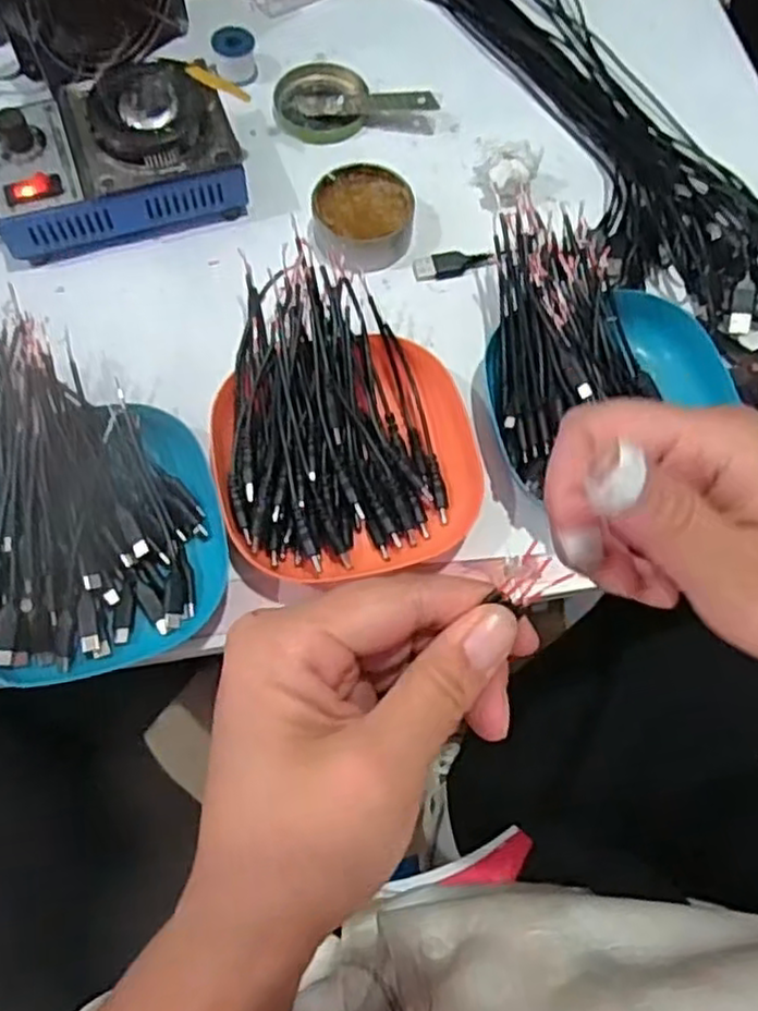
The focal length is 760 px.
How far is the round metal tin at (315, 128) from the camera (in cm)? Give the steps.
Edges: (273, 93), (368, 93)
Physical span ≈ 6.8 cm
Apparent span = 368 − 273 = 95 px
Depth = focal length × physical span / apparent span = 760 × 6.8 / 95 = 54.4 cm
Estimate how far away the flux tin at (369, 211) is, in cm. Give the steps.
Edges: (361, 163), (361, 272)
Physical span ≈ 7.0 cm
Apparent span = 272 − 163 = 109 px
Depth = focal length × physical span / apparent span = 760 × 7.0 / 109 = 48.8 cm
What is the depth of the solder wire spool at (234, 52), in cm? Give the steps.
Edges: (240, 26), (240, 86)
Physical span ≈ 4.3 cm
Apparent span = 86 − 26 = 60 px
Depth = focal length × physical span / apparent span = 760 × 4.3 / 60 = 54.5 cm
